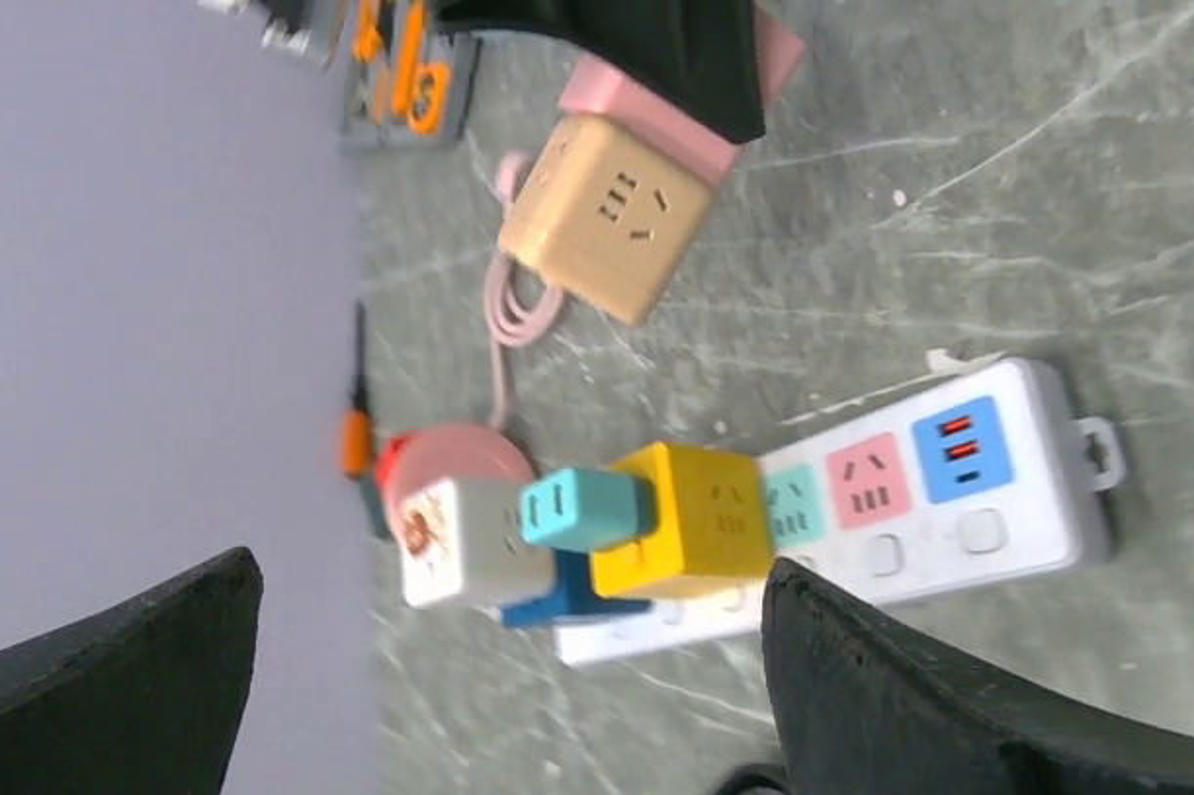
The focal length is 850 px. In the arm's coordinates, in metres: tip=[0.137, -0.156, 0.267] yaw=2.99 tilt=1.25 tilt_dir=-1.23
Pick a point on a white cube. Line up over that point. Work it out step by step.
White cube: pixel (469, 557)
Spot straight below the gripper: (1131, 572)
Error right in the image ≈ -0.215 m
Error up in the image ≈ 0.005 m
Image right, in the arm's axes = (cos(yaw), sin(yaw)) = (cos(2.99), sin(2.99)) = (-0.989, 0.151)
Image up, in the arm's axes = (-sin(yaw), cos(yaw)) = (-0.151, -0.989)
Move = error right · image right + error up · image up = -0.215 · (-0.989, 0.151) + 0.005 · (-0.151, -0.989) = (0.212, -0.037) m
Target = tip + move = (0.137, -0.156) + (0.212, -0.037) = (0.349, -0.193) m
Distance to move = √(0.212² + (-0.037)²) = 0.215 m
Lined up before the move (within 0.02 m)? 0.215 ≥ 0.02, so no
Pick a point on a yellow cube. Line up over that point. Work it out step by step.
Yellow cube: pixel (704, 551)
Spot straight below the gripper: (1131, 572)
Error right in the image ≈ -0.132 m
Error up in the image ≈ 0.008 m
Image right, in the arm's axes = (cos(yaw), sin(yaw)) = (cos(2.99), sin(2.99)) = (-0.989, 0.151)
Image up, in the arm's axes = (-sin(yaw), cos(yaw)) = (-0.151, -0.989)
Move = error right · image right + error up · image up = -0.132 · (-0.989, 0.151) + 0.008 · (-0.151, -0.989) = (0.129, -0.028) m
Target = tip + move = (0.137, -0.156) + (0.129, -0.028) = (0.266, -0.184) m
Distance to move = √(0.129² + (-0.028)²) = 0.132 m
Lined up before the move (within 0.02 m)? 0.132 ≥ 0.02, so no
